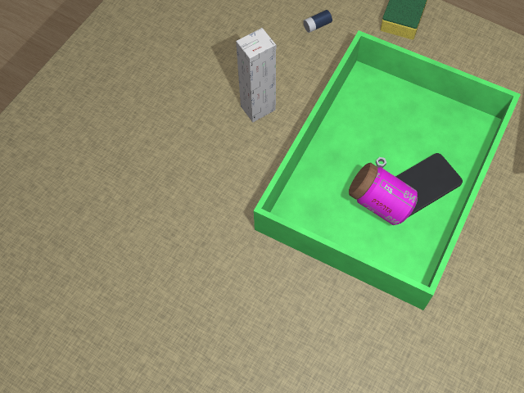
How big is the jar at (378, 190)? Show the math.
Real size ≈ 10.3 cm
Edge pixels: (356, 176), (411, 212)
Size in pixels = √((411 - 356)² + (212 - 176)²) = 66 px
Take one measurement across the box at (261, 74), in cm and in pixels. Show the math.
Real size ≈ 6.2 cm
Edge pixels: (238, 76), (275, 73)
Size in pixels = √((275 - 238)² + (76 - 73)²) = 37 px
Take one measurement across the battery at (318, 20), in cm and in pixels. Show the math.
Real size ≈ 5.6 cm
Edge pixels: (305, 27), (331, 15)
Size in pixels = √((331 - 305)² + (27 - 15)²) = 29 px
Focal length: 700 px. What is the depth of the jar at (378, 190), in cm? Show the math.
Depth = focal length · real size / size in pixels = 700 · 10.3 / 66 = 109.2 cm
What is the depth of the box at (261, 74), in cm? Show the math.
Depth = focal length · real size / size in pixels = 700 · 6.2 / 37 = 117.3 cm
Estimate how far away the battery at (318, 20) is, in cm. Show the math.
Depth = focal length · real size / size in pixels = 700 · 5.6 / 29 = 135.2 cm
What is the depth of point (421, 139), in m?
1.234
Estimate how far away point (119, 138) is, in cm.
124.6
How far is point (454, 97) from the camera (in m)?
1.262
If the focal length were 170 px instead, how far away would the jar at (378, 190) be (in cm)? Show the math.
Depth = focal length · real size / size in pixels = 170 · 10.3 / 66 = 26.5 cm
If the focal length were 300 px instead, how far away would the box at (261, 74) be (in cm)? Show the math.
Depth = focal length · real size / size in pixels = 300 · 6.2 / 37 = 50.3 cm
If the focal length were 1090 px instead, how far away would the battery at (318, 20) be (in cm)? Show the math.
Depth = focal length · real size / size in pixels = 1090 · 5.6 / 29 = 210.5 cm
